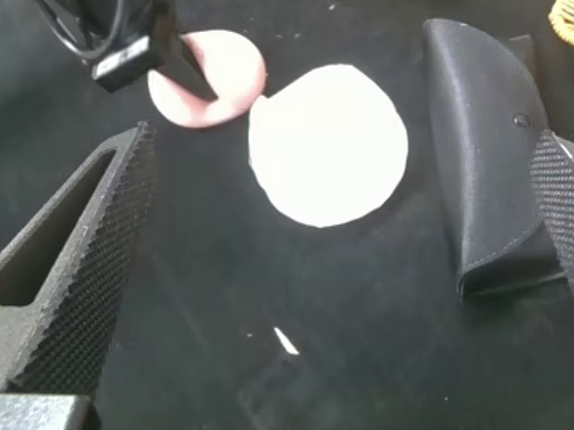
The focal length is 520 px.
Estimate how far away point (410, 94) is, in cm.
36.4
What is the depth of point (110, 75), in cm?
31.8
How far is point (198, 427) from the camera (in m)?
0.306
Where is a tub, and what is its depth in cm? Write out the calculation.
Pixel: (327, 140)
Edge pixels: (261, 185), (396, 110)
Size in the image = √((396 − 261)² + (185 − 110)²) = 154 px
True size ≈ 10.2 cm
Distance from the camera = focal length × true size / size in the image = 520 × 10.2 / 154 = 34.4 cm
